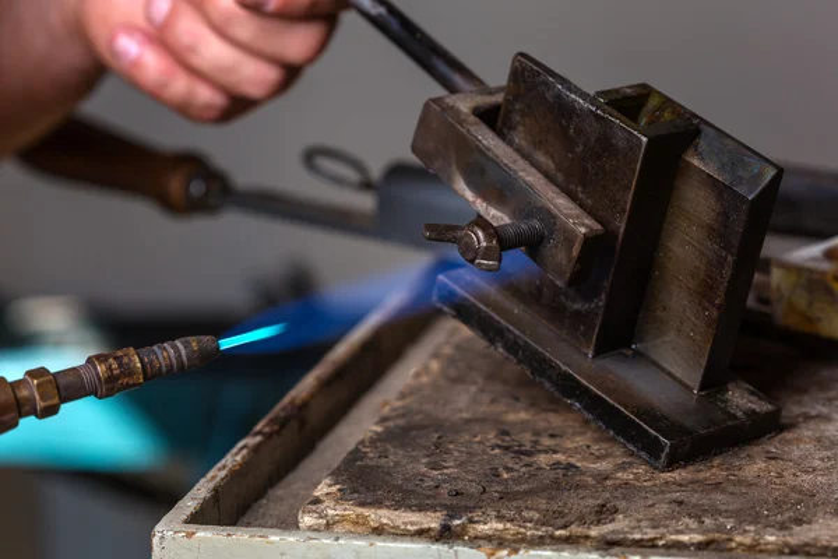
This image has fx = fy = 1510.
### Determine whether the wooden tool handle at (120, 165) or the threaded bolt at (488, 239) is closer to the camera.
the threaded bolt

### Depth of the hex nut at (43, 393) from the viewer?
about 44.3 cm

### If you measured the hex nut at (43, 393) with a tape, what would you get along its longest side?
about 1.5 cm

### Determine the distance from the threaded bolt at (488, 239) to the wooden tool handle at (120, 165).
about 30.0 cm

